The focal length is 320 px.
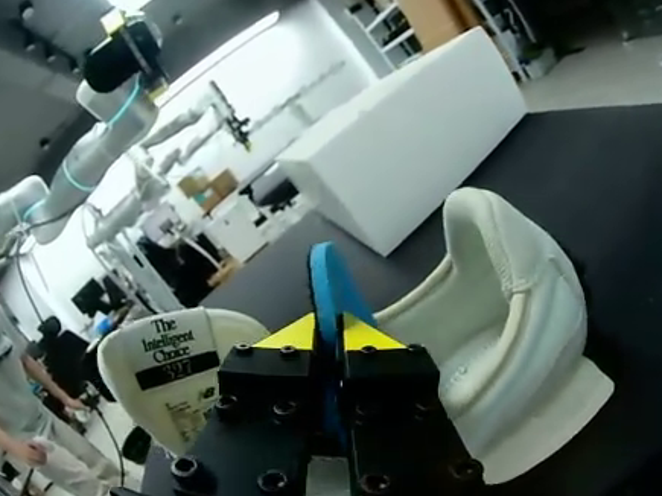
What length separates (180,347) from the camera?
11.5 centimetres

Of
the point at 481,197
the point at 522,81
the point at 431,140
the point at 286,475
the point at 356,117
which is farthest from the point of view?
the point at 522,81

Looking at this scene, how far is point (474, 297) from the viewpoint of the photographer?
137mm

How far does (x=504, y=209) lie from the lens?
3.78 inches

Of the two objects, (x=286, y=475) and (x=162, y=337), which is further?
(x=162, y=337)

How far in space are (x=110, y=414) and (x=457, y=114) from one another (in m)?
3.99

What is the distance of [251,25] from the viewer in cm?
399.2

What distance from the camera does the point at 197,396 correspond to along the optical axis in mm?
116

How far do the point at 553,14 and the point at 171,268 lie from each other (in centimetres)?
600.8

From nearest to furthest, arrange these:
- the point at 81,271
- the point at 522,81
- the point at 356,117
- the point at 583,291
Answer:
1. the point at 583,291
2. the point at 356,117
3. the point at 522,81
4. the point at 81,271

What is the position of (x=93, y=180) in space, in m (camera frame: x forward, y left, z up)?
(0.547, 0.512, 0.125)

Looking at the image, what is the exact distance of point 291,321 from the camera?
0.38 metres

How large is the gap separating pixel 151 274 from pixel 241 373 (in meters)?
2.22

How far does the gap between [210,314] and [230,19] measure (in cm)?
534.6

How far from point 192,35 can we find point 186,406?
5.33 m

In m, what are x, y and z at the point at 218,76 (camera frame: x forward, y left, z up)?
(4.182, 1.736, 2.547)

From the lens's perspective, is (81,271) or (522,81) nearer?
(522,81)

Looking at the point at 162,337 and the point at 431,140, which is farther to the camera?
the point at 431,140

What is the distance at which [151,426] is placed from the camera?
95mm

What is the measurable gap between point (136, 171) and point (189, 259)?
3.12 m

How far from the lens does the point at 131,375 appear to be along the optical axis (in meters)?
0.10

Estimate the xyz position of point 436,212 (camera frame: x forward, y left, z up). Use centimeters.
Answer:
(36.3, -12.3, 4.0)

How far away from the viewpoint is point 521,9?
2171 millimetres
